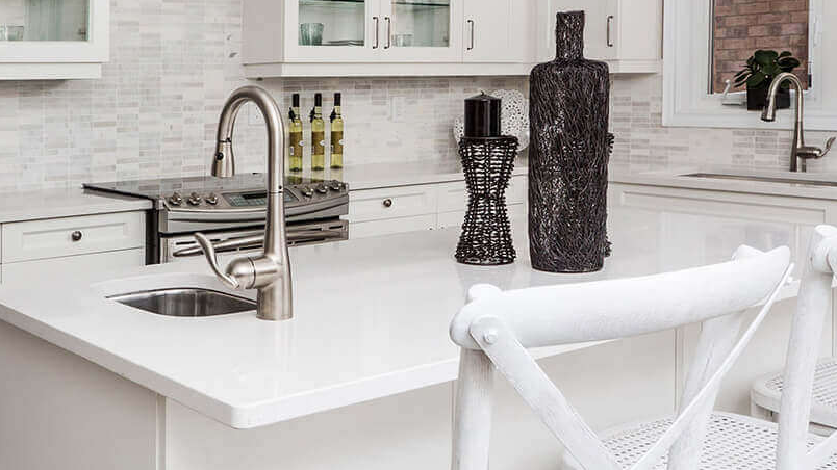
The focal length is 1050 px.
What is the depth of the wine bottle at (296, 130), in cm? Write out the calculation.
Opposite edges: (295, 92), (295, 178)
Actual size ≈ 35.6 cm
Size in pixels = 178 − 92 = 86 px
Distance = focal length × actual size / size in pixels = 1050 × 35.6 / 86 = 434.7 cm
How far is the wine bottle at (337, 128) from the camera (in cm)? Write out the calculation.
Opposite edges: (336, 92), (336, 171)
Actual size ≈ 33.4 cm
Size in pixels = 171 − 92 = 79 px
Distance = focal length × actual size / size in pixels = 1050 × 33.4 / 79 = 443.9 cm
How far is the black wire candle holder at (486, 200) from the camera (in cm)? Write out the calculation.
Opposite edges: (487, 137), (485, 267)
Actual size ≈ 25.9 cm
Size in pixels = √((487 − 485)² + (267 − 137)²) = 130 px
Distance = focal length × actual size / size in pixels = 1050 × 25.9 / 130 = 209.2 cm
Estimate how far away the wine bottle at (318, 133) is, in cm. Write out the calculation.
Opposite edges: (317, 92), (318, 174)
Actual size ≈ 34.2 cm
Size in pixels = √((318 − 317)² + (174 − 92)²) = 82 px
Distance = focal length × actual size / size in pixels = 1050 × 34.2 / 82 = 437.9 cm
